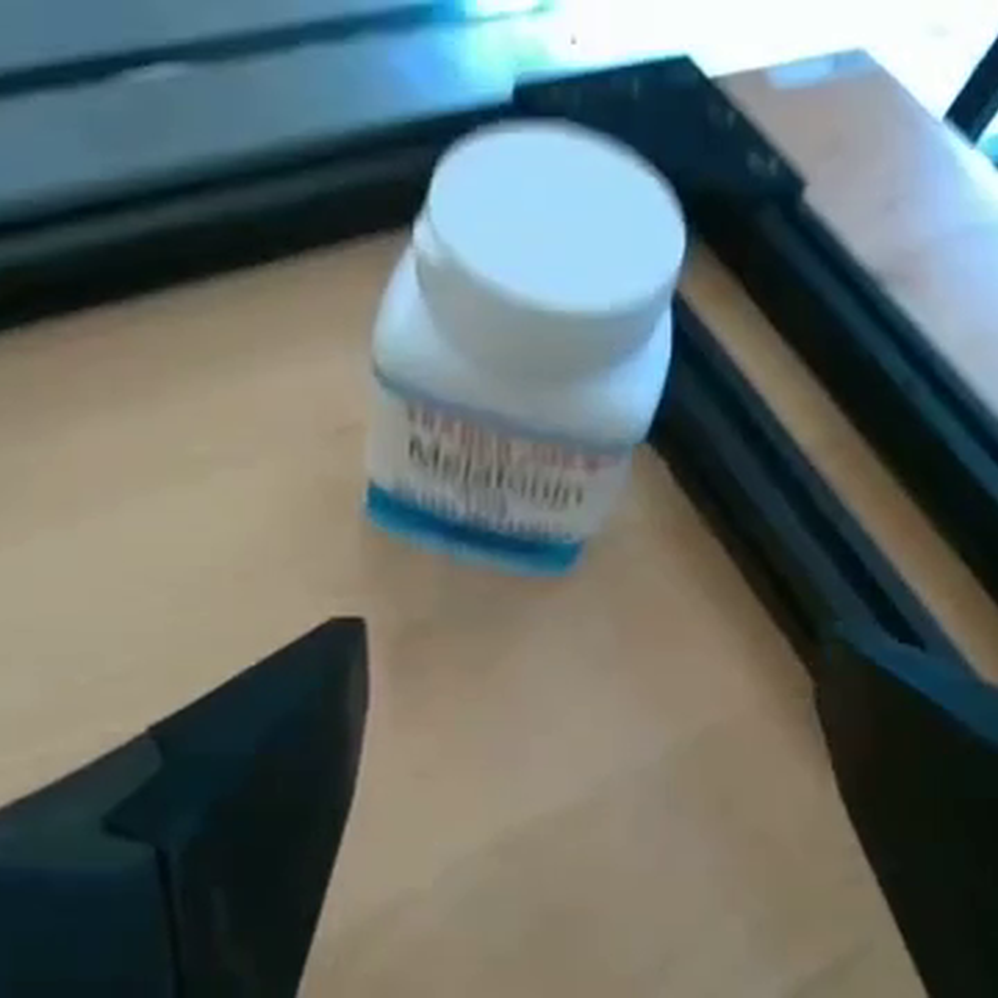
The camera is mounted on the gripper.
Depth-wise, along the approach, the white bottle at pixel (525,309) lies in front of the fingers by 0.031 m.
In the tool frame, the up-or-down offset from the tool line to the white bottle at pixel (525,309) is 0.036 m up.
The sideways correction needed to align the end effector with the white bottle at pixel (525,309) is 0.010 m left.
